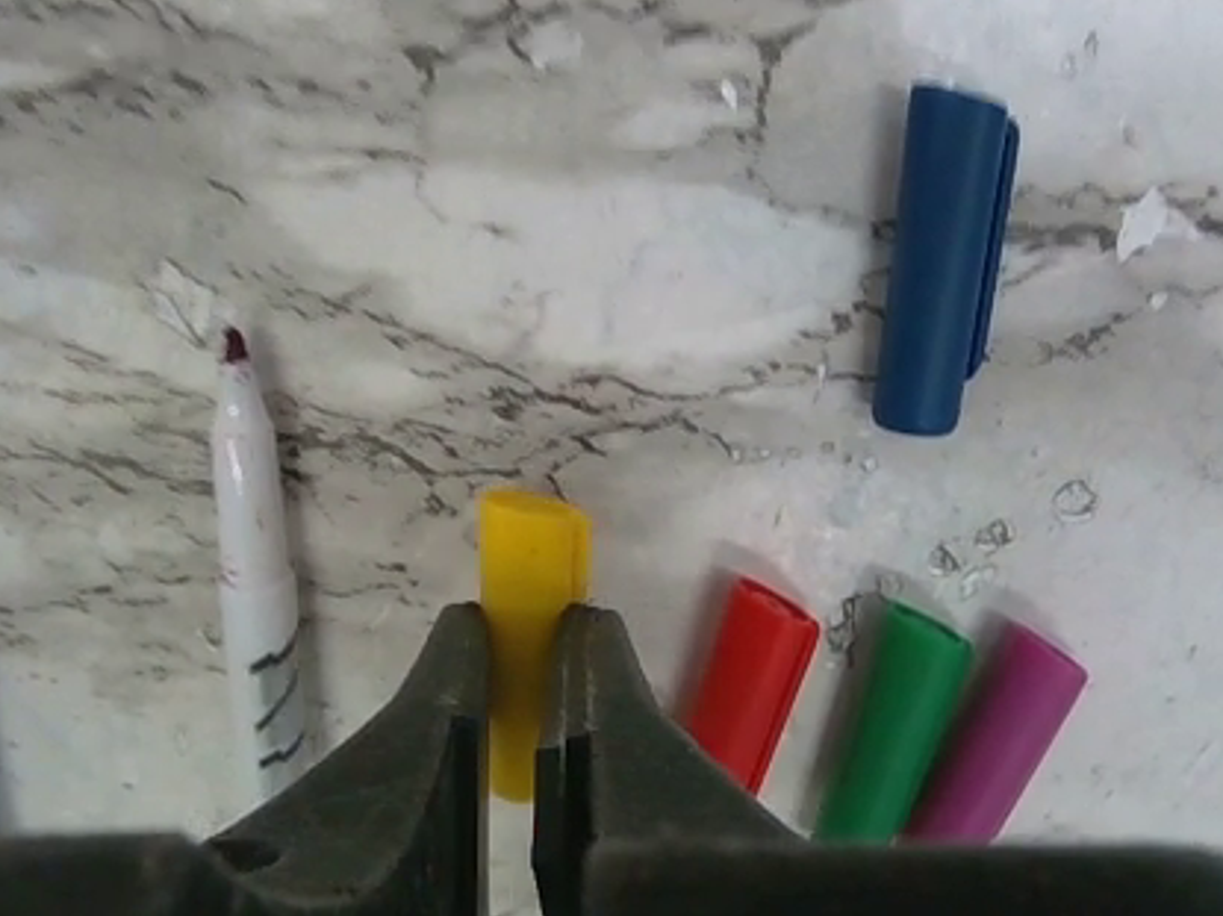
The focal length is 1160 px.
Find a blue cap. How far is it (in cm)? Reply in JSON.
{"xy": [965, 139], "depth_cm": 13.3}
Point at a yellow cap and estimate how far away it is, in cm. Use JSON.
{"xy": [531, 537], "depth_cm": 13.9}
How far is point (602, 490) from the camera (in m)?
0.16
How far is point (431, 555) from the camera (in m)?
0.16
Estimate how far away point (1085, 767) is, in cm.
17.3
